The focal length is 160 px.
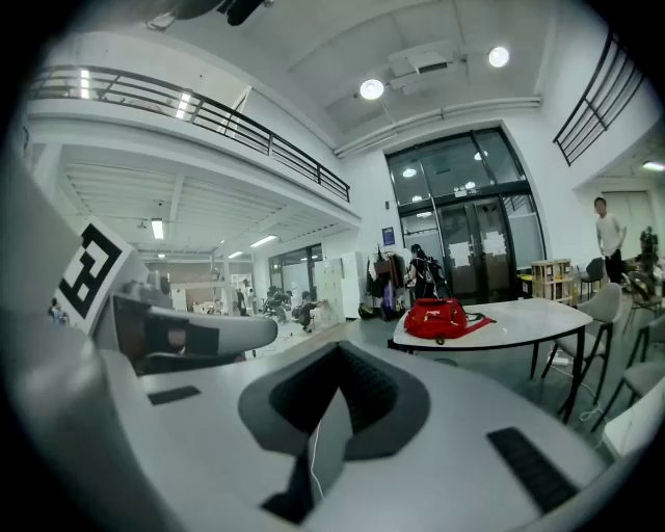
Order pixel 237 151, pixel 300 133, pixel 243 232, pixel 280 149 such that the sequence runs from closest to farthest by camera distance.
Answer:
pixel 237 151, pixel 280 149, pixel 300 133, pixel 243 232

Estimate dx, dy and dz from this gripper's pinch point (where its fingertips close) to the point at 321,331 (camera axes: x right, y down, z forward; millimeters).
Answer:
(-360, 1409, 3222)

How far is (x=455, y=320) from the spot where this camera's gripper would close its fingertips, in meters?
0.931

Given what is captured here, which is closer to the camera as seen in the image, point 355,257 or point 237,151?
point 237,151

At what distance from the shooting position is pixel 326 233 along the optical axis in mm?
4583

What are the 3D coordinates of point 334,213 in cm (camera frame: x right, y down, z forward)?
(-8.4, -109.7, 317.0)

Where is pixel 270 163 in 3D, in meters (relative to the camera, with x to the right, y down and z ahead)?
(-0.961, -1.463, 1.907)

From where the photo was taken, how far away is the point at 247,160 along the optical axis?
166.7 cm

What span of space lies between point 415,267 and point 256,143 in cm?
331.7

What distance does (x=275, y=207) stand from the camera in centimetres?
291.2

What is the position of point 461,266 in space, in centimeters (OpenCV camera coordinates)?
(280.0, 0.6, 302.7)

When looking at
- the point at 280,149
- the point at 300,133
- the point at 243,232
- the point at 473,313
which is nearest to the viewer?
the point at 473,313

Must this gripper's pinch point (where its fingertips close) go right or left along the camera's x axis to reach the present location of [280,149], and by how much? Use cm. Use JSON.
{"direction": "left", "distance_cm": 107.9}

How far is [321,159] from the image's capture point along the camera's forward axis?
137.51 inches

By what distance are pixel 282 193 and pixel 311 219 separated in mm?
1730

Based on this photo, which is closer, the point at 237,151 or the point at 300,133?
the point at 237,151

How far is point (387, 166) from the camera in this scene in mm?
3695

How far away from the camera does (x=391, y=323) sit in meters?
2.961

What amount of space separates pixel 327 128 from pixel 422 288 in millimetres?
4512

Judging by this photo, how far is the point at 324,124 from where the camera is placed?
331.4 cm

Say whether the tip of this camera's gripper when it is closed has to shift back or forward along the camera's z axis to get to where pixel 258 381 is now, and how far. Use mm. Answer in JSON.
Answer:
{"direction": "back", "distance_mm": 53}

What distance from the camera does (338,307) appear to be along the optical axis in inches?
153.98

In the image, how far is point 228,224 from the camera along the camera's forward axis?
3188 millimetres

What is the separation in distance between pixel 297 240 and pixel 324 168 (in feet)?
8.136

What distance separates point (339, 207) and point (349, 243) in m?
1.160

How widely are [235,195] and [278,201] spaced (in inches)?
32.20
